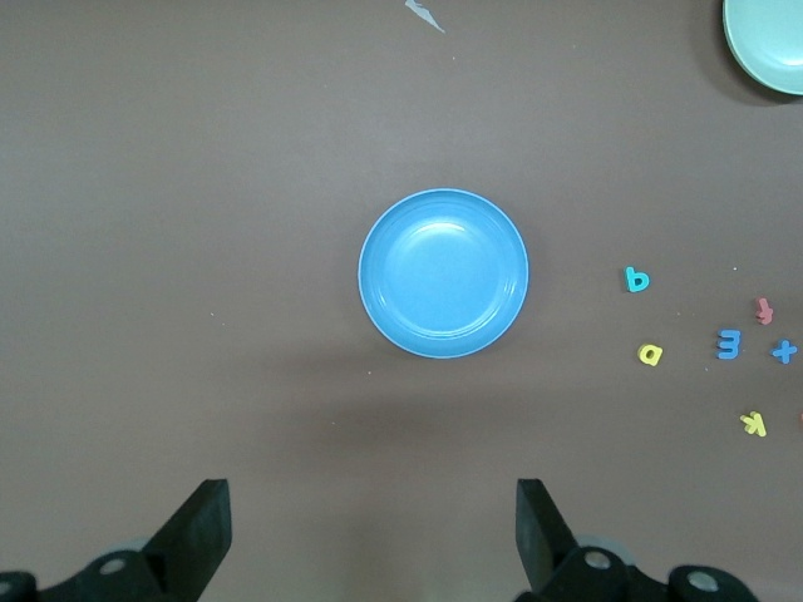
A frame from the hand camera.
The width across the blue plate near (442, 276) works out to 19.7 cm.
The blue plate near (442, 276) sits 57.9 cm from the camera.
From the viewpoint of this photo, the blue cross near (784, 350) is 59.6 cm away.
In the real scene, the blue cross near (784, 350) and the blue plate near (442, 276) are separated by 43.6 cm, point to point.
